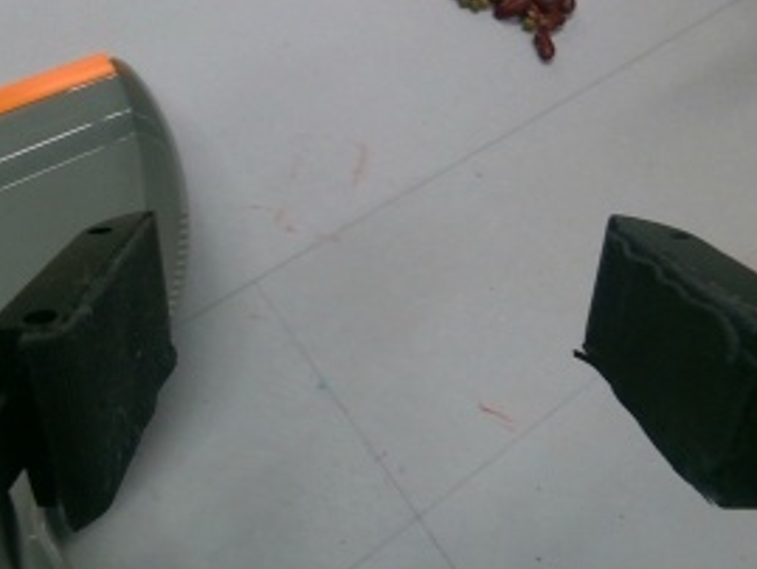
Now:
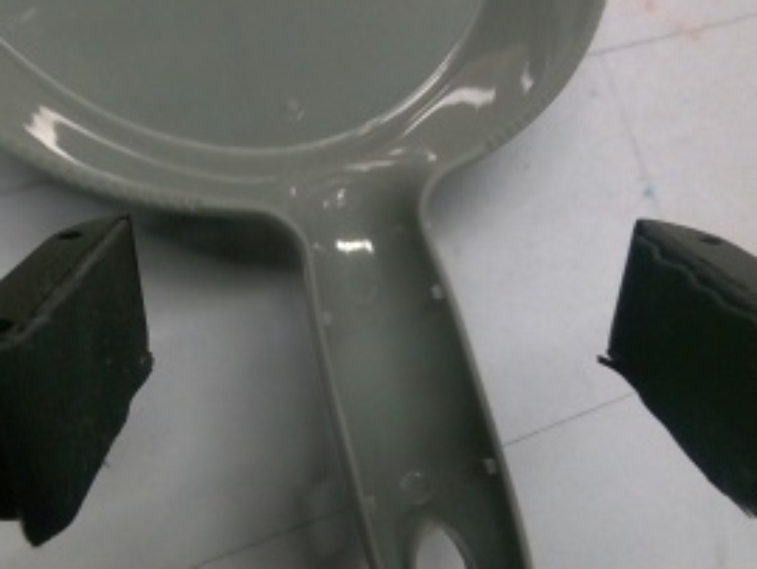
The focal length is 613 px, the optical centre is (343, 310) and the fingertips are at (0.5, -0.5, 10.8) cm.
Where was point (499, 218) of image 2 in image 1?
[189, 454]
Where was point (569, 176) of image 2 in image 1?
[246, 395]
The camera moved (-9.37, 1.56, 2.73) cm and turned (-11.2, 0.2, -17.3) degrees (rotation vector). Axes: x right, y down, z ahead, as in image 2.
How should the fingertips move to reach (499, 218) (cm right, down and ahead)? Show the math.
In image 1: (189, 454)
Lens distortion: small
Corrected for the turn = (189, 454) rotated by (11.2, -0.2, 17.3) degrees = (172, 282)
Disparity in x = 172 − 499 = -327 px
Pixels from centre = 172 − 343 = -171 px
Depth = (focal length × move right − pixels from centre × move ahead) / disparity = (613 × (-9.37) − (-171) × 2.73) / (-327) = (-5743.81 − (-466.83)) / (-327) = -5276.98 / (-327) = 16.1 cm
Right of the camera = (x − centre x) × depth / focal length = (499 − 343) × 16.1 / 613 = 4.1 cm
Down from the camera = (y − centre y) × depth / focal length = (218 − 310) × 16.1 / 613 = -2.4 cm
Offset = (right, down, depth) − fingertips = (4.1, -2.4, 16.1) − (0.5, -0.5, 10.8) = (3.6, -1.9, 5.3) cm
Between the fingers? no
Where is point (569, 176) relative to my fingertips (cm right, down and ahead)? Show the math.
In image 1: (246, 395)
Lens distortion: small
Corrected for the turn = (246, 395) rotated by (11.2, -0.2, 17.3) degrees = (241, 244)
Disparity in x = 241 − 569 = -328 px
Pixels from centre = 241 − 343 = -102 px
Depth = (focal length × move right − pixels from centre × move ahead) / disparity = (613 × (-9.37) − (-102) × 2.73) / (-328) = (-5743.81 − (-278.46)) / (-328) = -5465.35 / (-328) = 16.7 cm
Right of the camera = (x − centre x) × depth / focal length = (569 − 343) × 16.7 / 613 = 6.2 cm
Down from the camera = (y − centre y) × depth / focal length = (176 − 310) × 16.7 / 613 = -3.7 cm
Offset = (right, down, depth) − fingertips = (6.2, -3.7, 16.7) − (0.5, -0.5, 10.8) = (5.7, -3.2, 5.9) cm
Between the fingers? no
